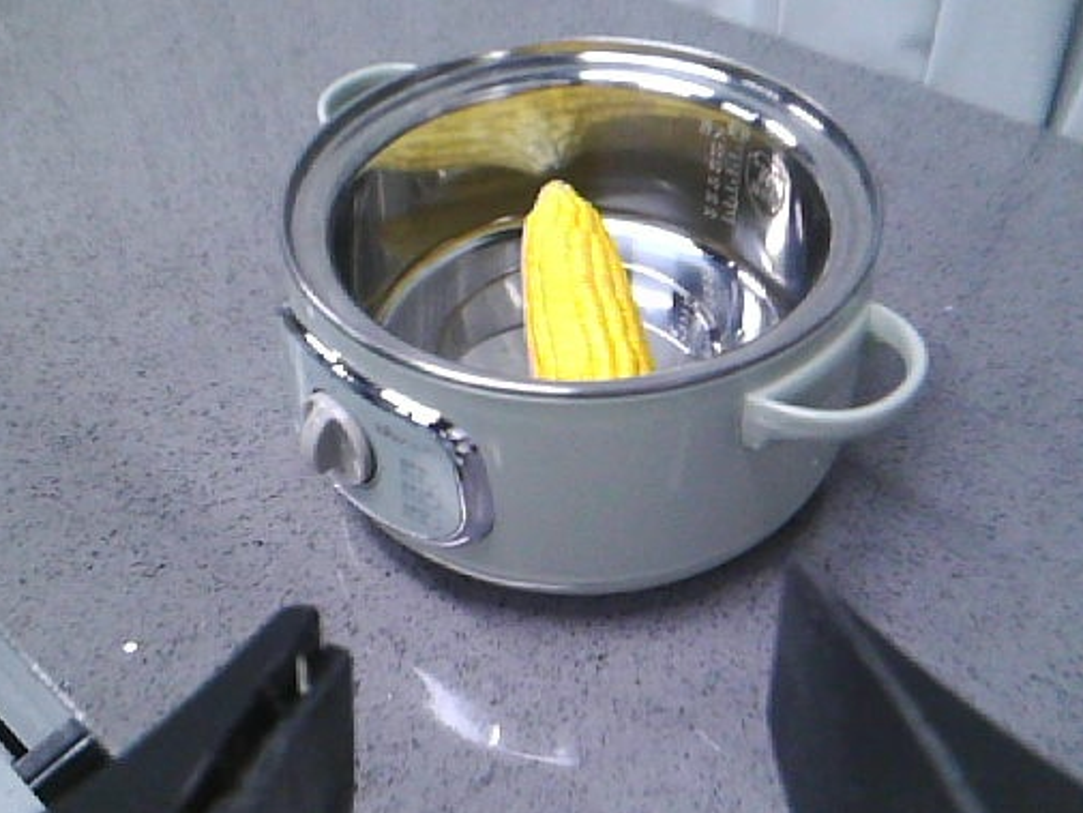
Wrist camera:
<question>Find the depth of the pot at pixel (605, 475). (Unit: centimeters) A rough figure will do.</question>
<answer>36 cm</answer>
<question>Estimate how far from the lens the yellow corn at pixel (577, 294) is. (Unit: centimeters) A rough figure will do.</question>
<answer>44 cm</answer>
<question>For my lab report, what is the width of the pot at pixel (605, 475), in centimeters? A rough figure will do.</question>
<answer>22 cm</answer>
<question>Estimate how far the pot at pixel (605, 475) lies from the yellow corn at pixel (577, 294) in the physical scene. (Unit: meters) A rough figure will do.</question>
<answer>0.10 m</answer>
